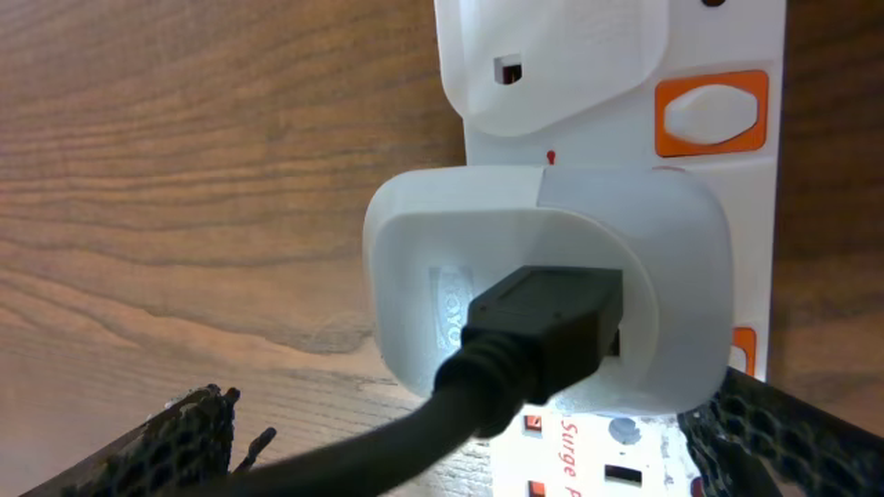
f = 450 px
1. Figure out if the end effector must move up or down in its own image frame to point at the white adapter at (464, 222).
up
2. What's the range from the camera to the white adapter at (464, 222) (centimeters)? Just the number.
8.0
